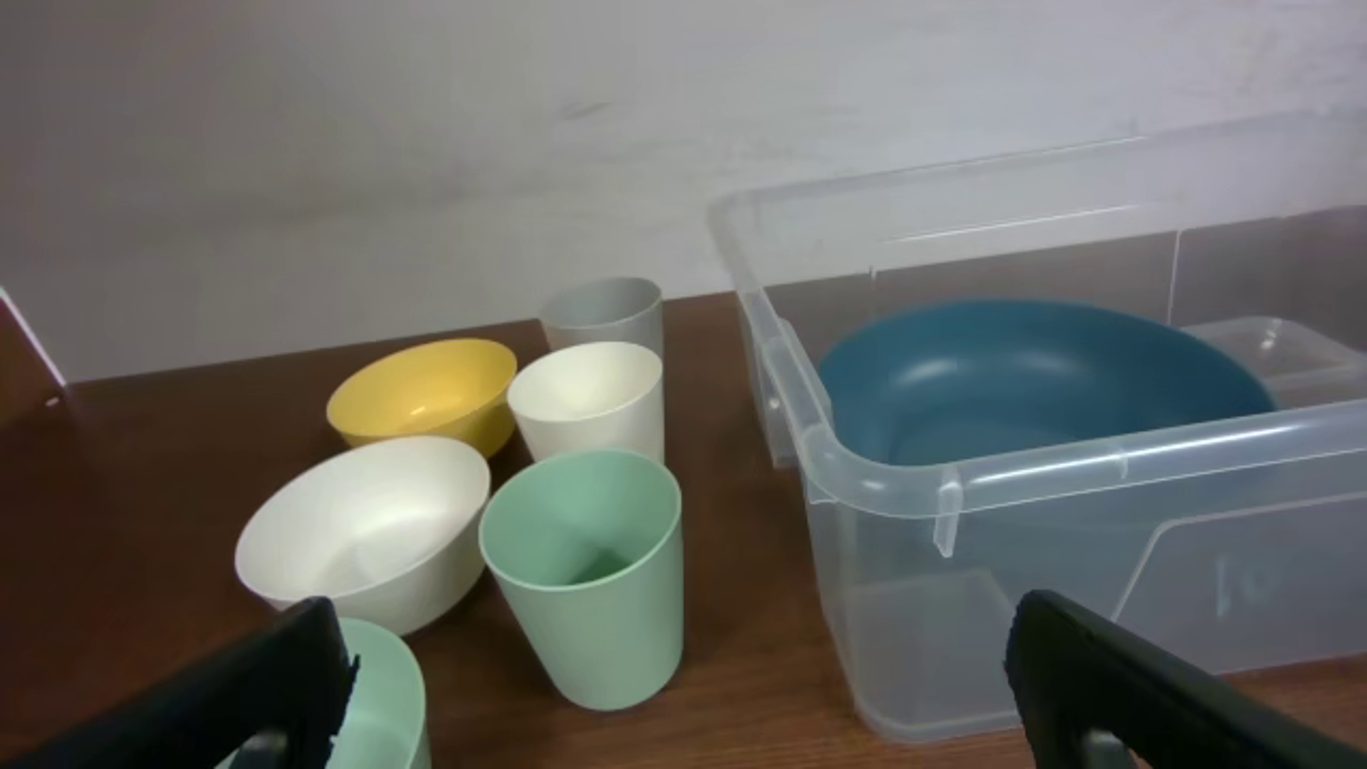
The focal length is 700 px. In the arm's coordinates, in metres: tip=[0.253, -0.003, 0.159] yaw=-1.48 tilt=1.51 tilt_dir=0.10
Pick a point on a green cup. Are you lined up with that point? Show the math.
Green cup: at (582, 526)
Going straight down, the gripper lands: below the picture
Gap right in the picture ≈ -0.059 m
Gap up in the picture ≈ 0.160 m
Picture right, in the arm's axes = (cos(yaw), sin(yaw)) = (cos(-1.48), sin(-1.48)) = (0.091, -0.996)
Picture up, in the arm's axes = (-sin(yaw), cos(yaw)) = (0.996, 0.091)
Move = gap right × picture right + gap up × picture up = -0.059 × (0.091, -0.996) + 0.160 × (0.996, 0.091) = (0.154, 0.073) m
Goal = tip + move = (0.253, -0.003) + (0.154, 0.073) = (0.407, 0.070) m
Length of the move = √(0.154² + 0.073²) = 0.170 m
Lined up (within 0.02 m)? 0.170 ≥ 0.02, so no
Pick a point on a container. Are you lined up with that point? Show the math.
Container: at (1188, 524)
Going straight down, the gripper lands: below the picture
Gap right in the picture ≈ 0.132 m
Gap up in the picture ≈ 0.081 m
Picture right, in the arm's axes = (cos(yaw), sin(yaw)) = (cos(-1.48), sin(-1.48)) = (0.091, -0.996)
Picture up, in the arm's axes = (-sin(yaw), cos(yaw)) = (0.996, 0.091)
Move = gap right × picture right + gap up × picture up = 0.132 × (0.091, -0.996) + 0.081 × (0.996, 0.091) = (0.093, -0.124) m
Goal = tip + move = (0.253, -0.003) + (0.093, -0.124) = (0.346, -0.127) m
Length of the move = √(0.093² + (-0.124)²) = 0.155 m
Lined up (within 0.02 m)? 0.155 ≥ 0.02, so no
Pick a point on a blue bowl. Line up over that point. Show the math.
Blue bowl: at (966, 381)
Going straight down, the gripper lands: below the picture
Gap right in the picture ≈ 0.148 m
Gap up in the picture ≈ 0.295 m
Picture right, in the arm's axes = (cos(yaw), sin(yaw)) = (cos(-1.48), sin(-1.48)) = (0.091, -0.996)
Picture up, in the arm's axes = (-sin(yaw), cos(yaw)) = (0.996, 0.091)
Move = gap right × picture right + gap up × picture up = 0.148 × (0.091, -0.996) + 0.295 × (0.996, 0.091) = (0.307, -0.121) m
Goal = tip + move = (0.253, -0.003) + (0.307, -0.121) = (0.560, -0.124) m
Length of the move = √(0.307² + (-0.121)²) = 0.330 m
Lined up already (within 0.02 m)? 0.330 ≥ 0.02, so no
